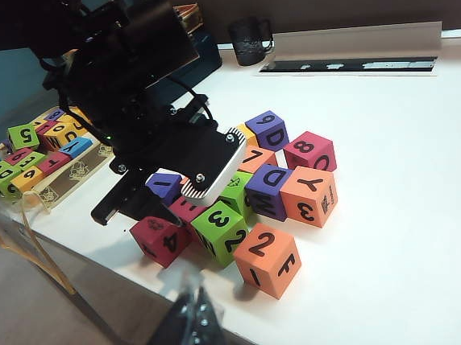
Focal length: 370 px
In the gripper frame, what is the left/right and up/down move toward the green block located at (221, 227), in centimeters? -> Move 0.6 cm left and 22.8 cm down.
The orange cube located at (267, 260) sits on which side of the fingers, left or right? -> Easy: right.
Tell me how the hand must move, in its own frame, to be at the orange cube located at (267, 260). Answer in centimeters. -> It's 4.6 cm right, 21.7 cm down and 20.6 cm forward in the gripper's frame.
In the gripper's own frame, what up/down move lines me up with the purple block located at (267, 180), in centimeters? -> Shift 20.5 cm down.
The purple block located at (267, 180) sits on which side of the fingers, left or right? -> Easy: right.
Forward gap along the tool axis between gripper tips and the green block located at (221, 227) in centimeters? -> 26.5 cm.
